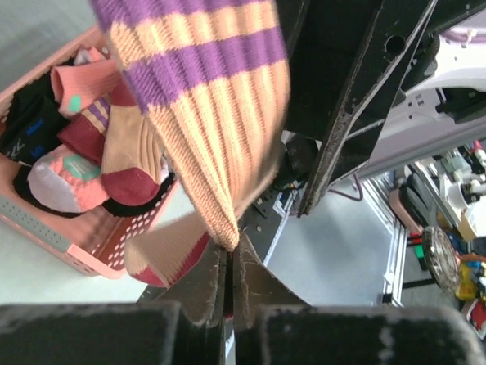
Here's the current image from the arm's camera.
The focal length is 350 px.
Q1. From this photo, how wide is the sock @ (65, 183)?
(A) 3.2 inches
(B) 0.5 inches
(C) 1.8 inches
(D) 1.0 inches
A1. (A) 3.2 inches

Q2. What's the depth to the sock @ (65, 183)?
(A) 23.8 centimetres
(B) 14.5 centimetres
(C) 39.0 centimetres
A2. (C) 39.0 centimetres

